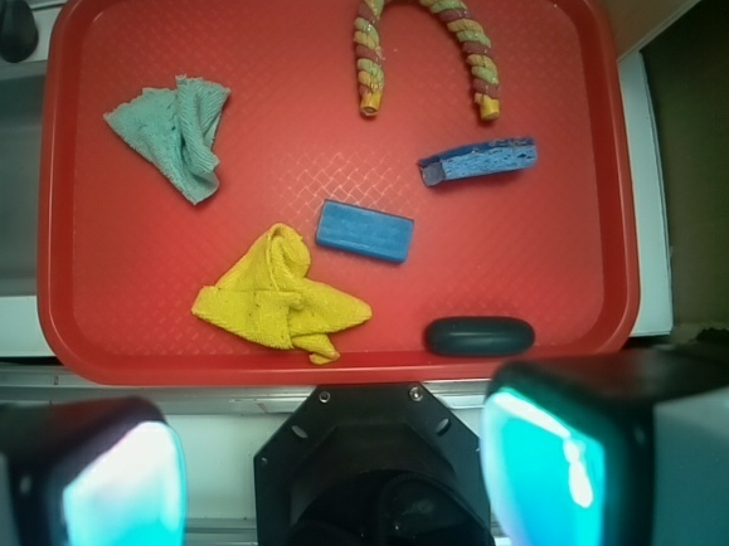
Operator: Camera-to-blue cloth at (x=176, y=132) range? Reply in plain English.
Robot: Measured from the camera, the blue cloth at (x=176, y=132) is 10.1 inches away.
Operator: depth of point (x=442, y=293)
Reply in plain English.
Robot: Seen from the camera, point (x=442, y=293) lies at a depth of 11.3 inches.
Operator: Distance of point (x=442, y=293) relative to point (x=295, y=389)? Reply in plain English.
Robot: In the real scene, point (x=295, y=389) and point (x=442, y=293) are separated by 4.7 inches, point to point.
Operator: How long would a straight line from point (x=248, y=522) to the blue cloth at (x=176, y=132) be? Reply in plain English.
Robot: The blue cloth at (x=176, y=132) lies at a distance from point (x=248, y=522) of about 10.3 inches.
